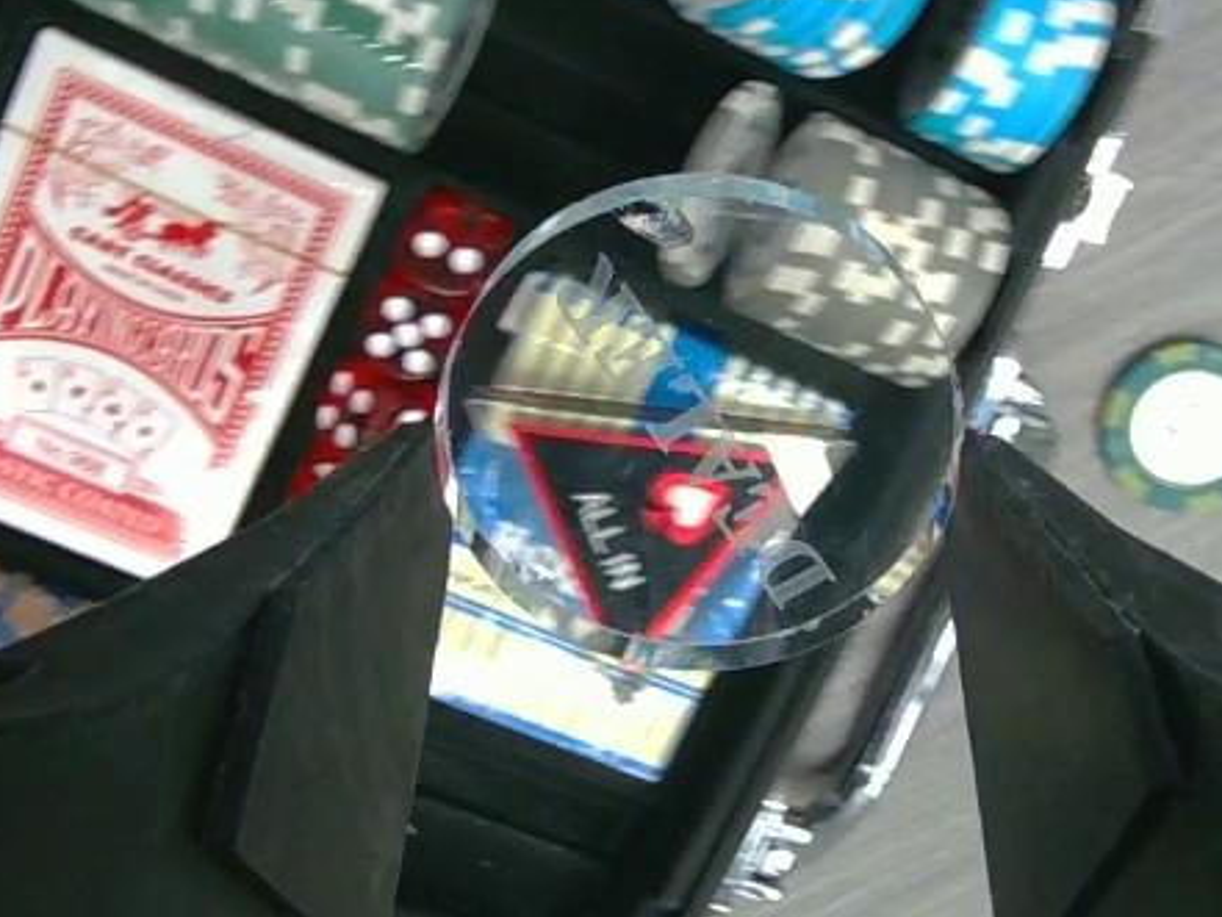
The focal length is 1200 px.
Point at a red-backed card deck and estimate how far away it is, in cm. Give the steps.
Pixel: (162, 234)
Endpoints: (26, 529), (214, 106)
Span in the image = sqrt((214 - 26)**2 + (529 - 106)**2) = 463 px
Actual span ~ 8.9 cm
Distance = focal length * actual span / span in the image = 1200 * 8.9 / 463 = 23.1 cm
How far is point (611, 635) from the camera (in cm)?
14.3
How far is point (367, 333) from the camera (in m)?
0.23
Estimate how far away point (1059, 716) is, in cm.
9.4
